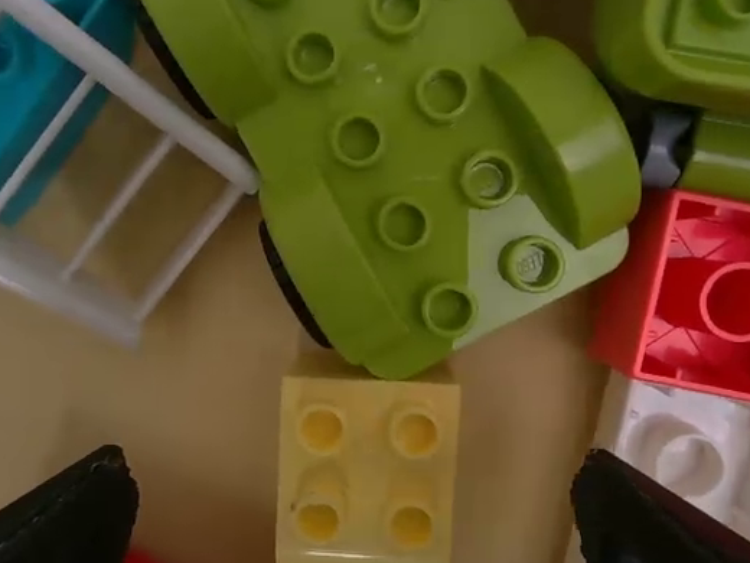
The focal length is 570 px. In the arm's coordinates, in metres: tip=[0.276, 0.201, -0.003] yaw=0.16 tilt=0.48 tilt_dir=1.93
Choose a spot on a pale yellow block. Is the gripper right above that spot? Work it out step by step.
Pale yellow block: at (367, 482)
Spot straight below the gripper: (355, 464)
Gap right in the picture: about 0.001 m
Gap up in the picture: about -0.003 m
Picture right, in the arm's axes = (cos(yaw), sin(yaw)) = (cos(0.16), sin(0.16)) = (0.987, 0.159)
Picture up, in the arm's axes = (-sin(yaw), cos(yaw)) = (-0.159, 0.987)
Move = gap right * picture right + gap up * picture up = 0.001 * (0.987, 0.159) + (-0.003) * (-0.159, 0.987) = (0.001, -0.003) m
New position = tip + move = (0.276, 0.201) + (0.001, -0.003) = (0.277, 0.198) m
Length of the move = sqrt(0.001^2 + (-0.003)^2) = 0.003 m
Lined up (within 0.02 m)? 0.003 < 0.02, so yes
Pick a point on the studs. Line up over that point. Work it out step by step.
Studs: at (413, 432)
Spot straight below the gripper: (355, 464)
Gap right in the picture: about 0.010 m
Gap up in the picture: about 0.006 m
Picture right, in the arm's axes = (cos(yaw), sin(yaw)) = (cos(0.16), sin(0.16)) = (0.987, 0.159)
Picture up, in the arm's axes = (-sin(yaw), cos(yaw)) = (-0.159, 0.987)
Move = gap right * picture right + gap up * picture up = 0.010 * (0.987, 0.159) + 0.006 * (-0.159, 0.987) = (0.009, 0.008) m
New position = tip + move = (0.276, 0.201) + (0.009, 0.008) = (0.285, 0.209) m
Length of the move = sqrt(0.009^2 + 0.008^2) = 0.012 m
Lined up before moving (within 0.02 m)? 0.012 < 0.02, so yes
